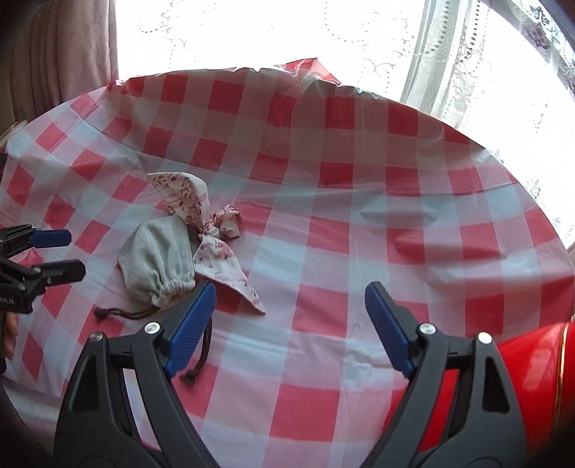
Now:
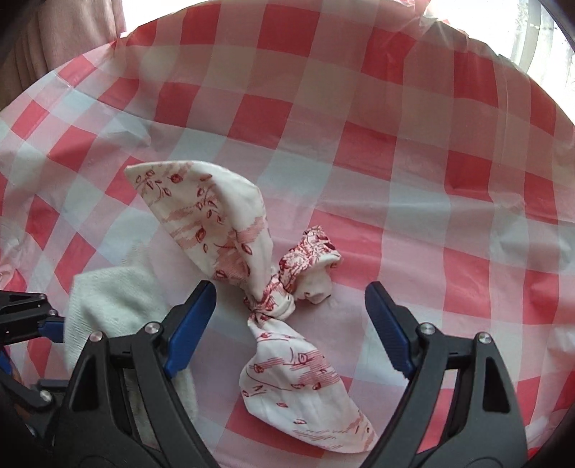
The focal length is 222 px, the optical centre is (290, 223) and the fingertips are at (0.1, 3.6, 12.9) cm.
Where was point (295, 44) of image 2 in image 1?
[230, 106]
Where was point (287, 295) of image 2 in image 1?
[215, 226]
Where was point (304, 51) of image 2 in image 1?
[235, 111]
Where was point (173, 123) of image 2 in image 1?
[156, 155]
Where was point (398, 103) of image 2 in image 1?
[288, 138]
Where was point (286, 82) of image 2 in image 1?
[224, 131]
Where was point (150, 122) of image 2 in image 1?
[140, 153]
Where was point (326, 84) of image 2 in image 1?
[246, 131]
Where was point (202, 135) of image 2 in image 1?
[175, 164]
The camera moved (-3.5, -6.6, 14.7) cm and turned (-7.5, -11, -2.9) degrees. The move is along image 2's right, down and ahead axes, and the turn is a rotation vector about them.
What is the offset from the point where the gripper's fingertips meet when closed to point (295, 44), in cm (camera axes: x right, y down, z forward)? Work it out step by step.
Match in image 1: (230, 106)
Lens distortion: too large to triangulate
Depth by eye ≈ 16.7 cm
Right of the camera ≈ 0.5 cm
Down from the camera ≈ -17.9 cm
From the fingertips = (right, down, depth) - fingertips = (0.5, -17.9, 16.7) - (0.1, 3.6, 12.9) = (0.4, -21.5, 3.8) cm
Would the fingertips close on that exact spot? no
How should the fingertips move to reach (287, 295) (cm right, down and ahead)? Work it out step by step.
Match in image 1: (215, 226)
Lens distortion: small
With the camera's turn undone = (215, 226) rotated by (7.5, 11, 2.9) degrees = (260, 195)
Disparity in y = 195 - 295 = -100 px
Pixels from centre = 195 - 223 = -28 px
Depth = (focal length · move down - pixels from centre · move ahead) / disparity = (222 · (-6.6) - (-28) · 14.7) / (-100) = (-1465.2 - (-411.6)) / (-100) = -1053.6 / (-100) = 10.5 cm
Right of the camera = (x - centre x) · depth / focal length = (287 - 290) · 10.5 / 222 = -0.1 cm
Down from the camera = (y - centre y) · depth / focal length = (295 - 223) · 10.5 / 222 = 3.4 cm
From the fingertips = (right, down, depth) - fingertips = (-0.1, 3.4, 10.5) - (0.1, 3.6, 12.9) = (-0.2, -0.2, -2.4) cm
Would the fingertips close on that exact spot? yes
